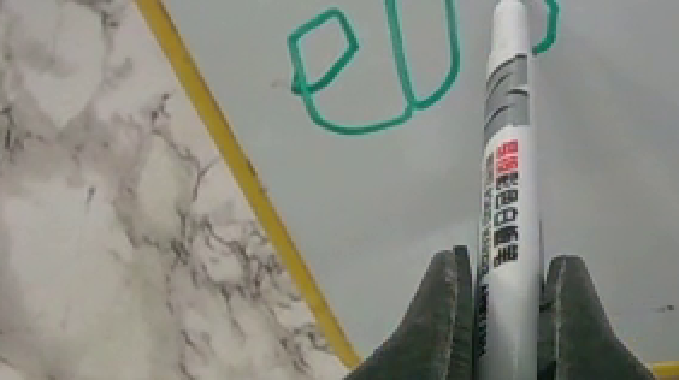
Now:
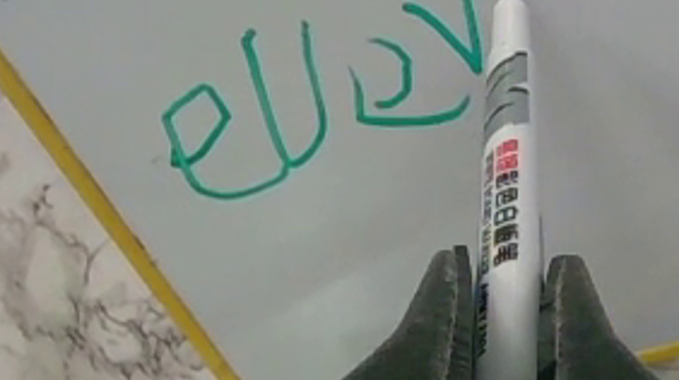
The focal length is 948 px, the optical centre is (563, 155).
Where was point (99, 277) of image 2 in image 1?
[208, 194]
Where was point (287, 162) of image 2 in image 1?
[412, 103]
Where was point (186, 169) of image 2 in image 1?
[307, 97]
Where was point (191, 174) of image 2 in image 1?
[311, 103]
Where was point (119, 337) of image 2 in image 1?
[221, 257]
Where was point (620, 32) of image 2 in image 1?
out of view
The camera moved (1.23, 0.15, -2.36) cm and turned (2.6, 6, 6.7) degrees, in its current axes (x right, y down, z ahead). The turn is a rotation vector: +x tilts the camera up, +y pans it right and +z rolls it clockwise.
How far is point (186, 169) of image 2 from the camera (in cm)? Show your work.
Match in image 1: (307, 97)
Lens distortion: small
With the camera's turn undone = (307, 97) rotated by (-2.6, -6, -6.7) degrees = (195, 176)
Disparity in x = 195 − 186 = 9 px, too small to triangulate
Depth by eye ≈ 26.2 cm
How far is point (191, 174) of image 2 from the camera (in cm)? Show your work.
Match in image 1: (311, 103)
Lens distortion: small
With the camera's turn undone = (311, 103) rotated by (-2.6, -6, -6.7) degrees = (200, 182)
Disparity in x = 200 − 191 = 9 px, too small to triangulate
Depth by eye ≈ 26.3 cm
